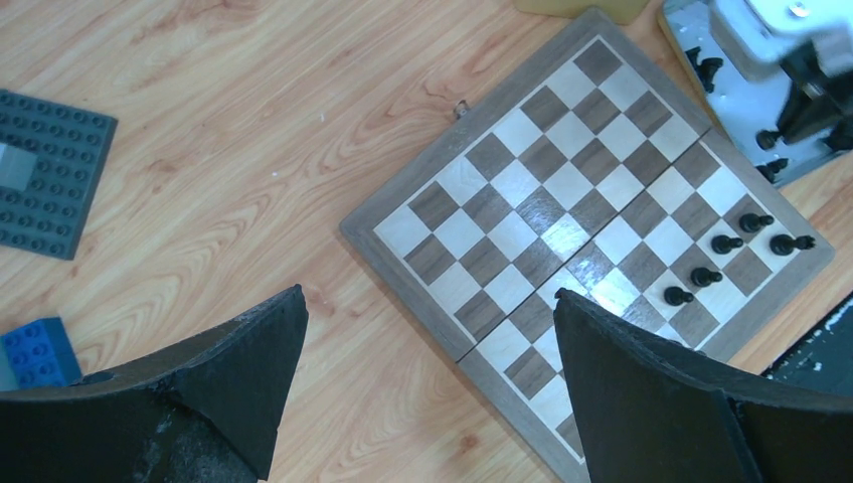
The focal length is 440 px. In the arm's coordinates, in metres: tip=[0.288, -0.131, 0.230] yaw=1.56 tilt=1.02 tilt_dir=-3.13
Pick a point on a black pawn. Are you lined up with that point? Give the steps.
Black pawn: pixel (676, 297)
Spot straight below the gripper: (438, 300)
Gap right in the image: about 0.185 m
Gap up in the image: about 0.004 m
Image right, in the arm's axes = (cos(yaw), sin(yaw)) = (cos(1.56), sin(1.56)) = (0.011, 1.000)
Image up, in the arm's axes = (-sin(yaw), cos(yaw)) = (-1.000, 0.011)
Move = gap right * image right + gap up * image up = 0.185 * (0.011, 1.000) + 0.004 * (-1.000, 0.011) = (-0.002, 0.185) m
Goal = tip + move = (0.288, -0.131) + (-0.002, 0.185) = (0.286, 0.054) m
Length of the move = sqrt((-0.002)^2 + 0.185^2) = 0.185 m
Lined up (within 0.02 m)? 0.185 >= 0.02, so no
